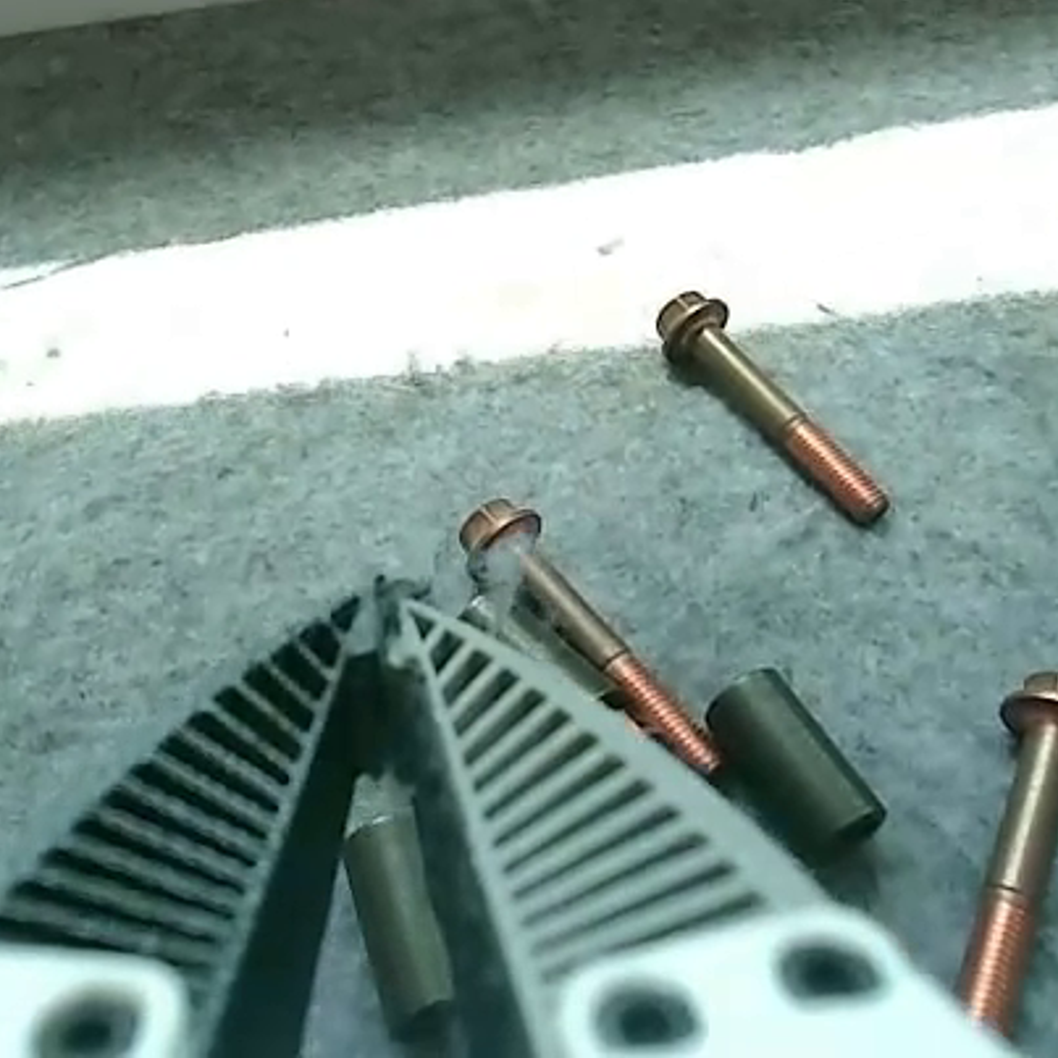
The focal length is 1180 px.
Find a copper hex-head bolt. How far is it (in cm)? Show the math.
Pixel: (694, 321)
Edges: (668, 303), (881, 516)
Apparent span = sqrt((881 - 668)^2 + (516 - 303)^2) = 301 px
Physical span: about 7.5 cm
Depth = focal length * physical span / apparent span = 1180 * 7.5 / 301 = 29.4 cm
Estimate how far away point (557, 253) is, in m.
0.344
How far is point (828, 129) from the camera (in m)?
0.377
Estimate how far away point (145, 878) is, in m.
0.087
